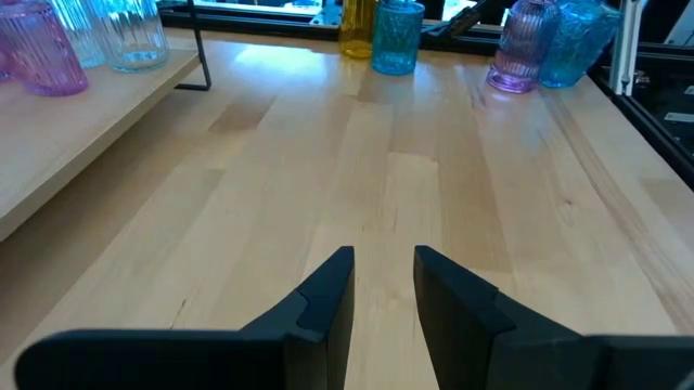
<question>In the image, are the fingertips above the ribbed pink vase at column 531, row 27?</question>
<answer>No</answer>
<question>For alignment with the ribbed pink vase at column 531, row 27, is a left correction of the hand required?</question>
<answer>No</answer>
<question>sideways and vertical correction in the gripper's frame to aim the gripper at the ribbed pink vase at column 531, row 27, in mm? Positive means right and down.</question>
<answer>203, -105</answer>
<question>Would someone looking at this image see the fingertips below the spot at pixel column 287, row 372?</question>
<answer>No</answer>
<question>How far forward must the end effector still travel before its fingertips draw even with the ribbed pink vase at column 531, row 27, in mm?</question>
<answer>359</answer>
